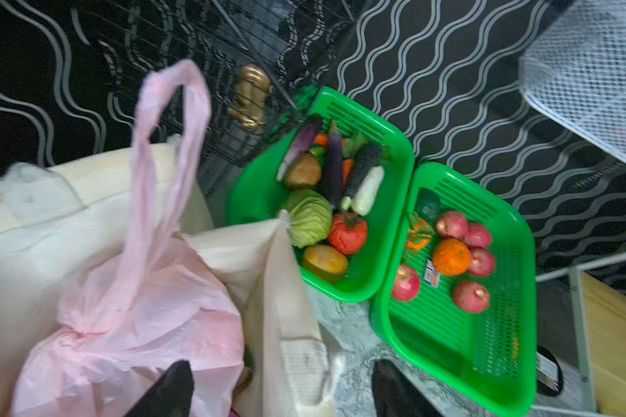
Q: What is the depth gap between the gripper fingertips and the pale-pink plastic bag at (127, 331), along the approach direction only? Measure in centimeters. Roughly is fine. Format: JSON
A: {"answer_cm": 8}
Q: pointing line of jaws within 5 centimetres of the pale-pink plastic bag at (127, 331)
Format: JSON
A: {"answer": false}
